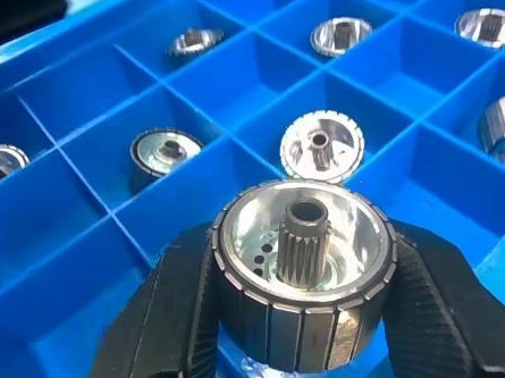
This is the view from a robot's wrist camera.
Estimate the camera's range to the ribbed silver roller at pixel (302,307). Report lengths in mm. It's about 73 millimeters away.
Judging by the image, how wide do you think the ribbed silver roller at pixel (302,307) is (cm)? Just about 3.1 centimeters.
